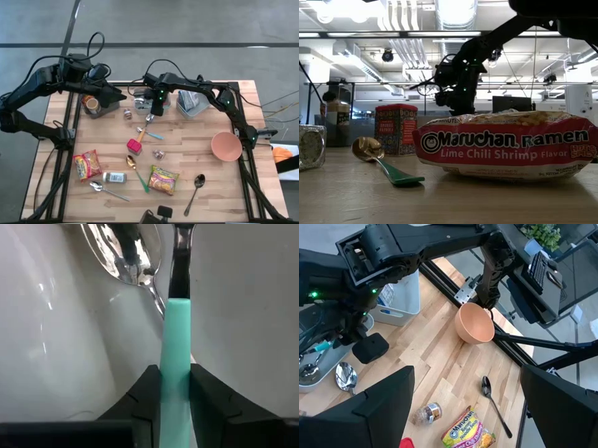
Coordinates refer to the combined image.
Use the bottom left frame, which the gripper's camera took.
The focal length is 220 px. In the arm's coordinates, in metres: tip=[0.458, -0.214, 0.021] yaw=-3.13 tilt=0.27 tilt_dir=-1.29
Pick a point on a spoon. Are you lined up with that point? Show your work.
Spoon: pixel (122, 250)
Spot straight below the gripper: (178, 377)
Error right in the image ≈ -0.029 m
Error up in the image ≈ 0.064 m
Image right, in the arm's axes = (cos(yaw), sin(yaw)) = (cos(-3.13), sin(-3.13)) = (-1.000, -0.012)
Image up, in the arm's axes = (-sin(yaw), cos(yaw)) = (0.012, -1.000)
Move = error right × image right + error up × image up = -0.029 × (-1.000, -0.012) + 0.064 × (0.012, -1.000) = (0.030, -0.064) m
Goal = tip + move = (0.458, -0.214) + (0.030, -0.064) = (0.488, -0.278) m
Length of the move = √(0.030² + (-0.064)²) = 0.071 m
Lined up (within 0.02 m)? 0.071 ≥ 0.02, so no
